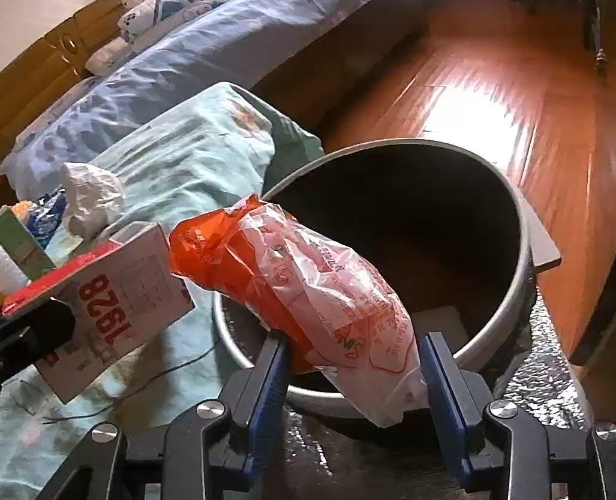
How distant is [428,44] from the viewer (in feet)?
4.767

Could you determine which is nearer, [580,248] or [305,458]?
[305,458]

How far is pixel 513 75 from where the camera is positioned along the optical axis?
3.450 feet

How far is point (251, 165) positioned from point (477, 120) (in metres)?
0.872

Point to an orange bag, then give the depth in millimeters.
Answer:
[309, 289], 112 millimeters

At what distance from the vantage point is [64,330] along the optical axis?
12.2 centimetres

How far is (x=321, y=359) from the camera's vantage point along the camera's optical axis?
0.106 metres

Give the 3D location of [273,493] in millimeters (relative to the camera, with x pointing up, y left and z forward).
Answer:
(-274, 47, 352)

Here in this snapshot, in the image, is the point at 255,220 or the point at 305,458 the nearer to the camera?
the point at 255,220

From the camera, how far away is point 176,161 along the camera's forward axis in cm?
31.8

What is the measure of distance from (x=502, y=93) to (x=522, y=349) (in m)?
1.099

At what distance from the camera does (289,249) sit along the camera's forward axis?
123 mm

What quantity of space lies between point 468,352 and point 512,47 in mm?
1574

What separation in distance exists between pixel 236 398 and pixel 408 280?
278 millimetres

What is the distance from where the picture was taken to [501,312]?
147 mm

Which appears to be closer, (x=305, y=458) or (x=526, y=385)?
(x=526, y=385)

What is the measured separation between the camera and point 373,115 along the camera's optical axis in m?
1.177

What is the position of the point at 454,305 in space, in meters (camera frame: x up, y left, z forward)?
(-0.054, -0.139, 0.331)
